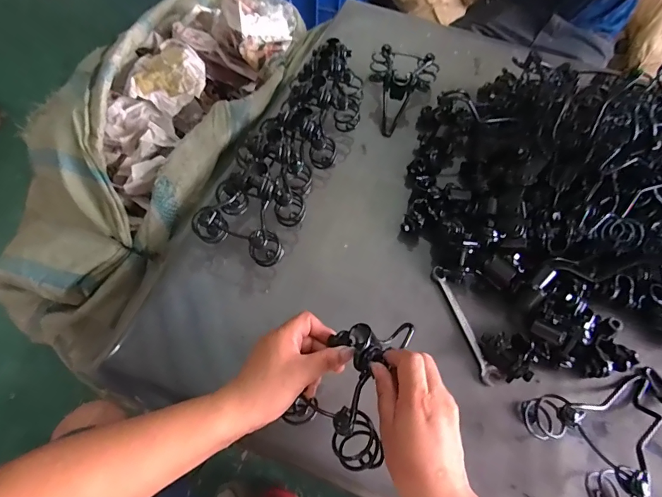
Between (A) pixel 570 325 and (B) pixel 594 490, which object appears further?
(A) pixel 570 325

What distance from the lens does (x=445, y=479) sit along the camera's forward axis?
1.111 feet

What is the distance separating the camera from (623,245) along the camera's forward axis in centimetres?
58.0

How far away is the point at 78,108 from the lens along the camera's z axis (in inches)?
25.48

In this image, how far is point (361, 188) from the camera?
660 mm

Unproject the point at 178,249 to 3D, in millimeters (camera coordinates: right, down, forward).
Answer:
(-223, 1, 573)

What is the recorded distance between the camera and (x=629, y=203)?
55.5cm

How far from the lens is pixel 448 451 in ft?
1.149

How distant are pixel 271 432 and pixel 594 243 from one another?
514mm

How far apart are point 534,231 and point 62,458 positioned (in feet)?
1.937

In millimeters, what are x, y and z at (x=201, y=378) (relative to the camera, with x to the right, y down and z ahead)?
(-157, 156, 476)

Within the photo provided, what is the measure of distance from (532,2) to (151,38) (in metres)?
0.881

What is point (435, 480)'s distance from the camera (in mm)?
336

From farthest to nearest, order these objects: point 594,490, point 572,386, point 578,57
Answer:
1. point 578,57
2. point 572,386
3. point 594,490

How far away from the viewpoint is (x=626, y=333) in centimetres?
55.6

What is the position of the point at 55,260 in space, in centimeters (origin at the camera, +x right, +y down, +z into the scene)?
(-44.1, 2.0, 62.1)

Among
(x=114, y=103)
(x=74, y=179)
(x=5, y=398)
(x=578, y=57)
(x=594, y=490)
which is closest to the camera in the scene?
(x=594, y=490)

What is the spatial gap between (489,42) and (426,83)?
0.204 meters

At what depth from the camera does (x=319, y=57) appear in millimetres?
665

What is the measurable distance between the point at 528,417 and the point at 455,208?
30.3cm

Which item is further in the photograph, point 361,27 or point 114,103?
point 361,27

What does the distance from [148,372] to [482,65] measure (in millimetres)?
830

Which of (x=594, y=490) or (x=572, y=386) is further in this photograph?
(x=572, y=386)
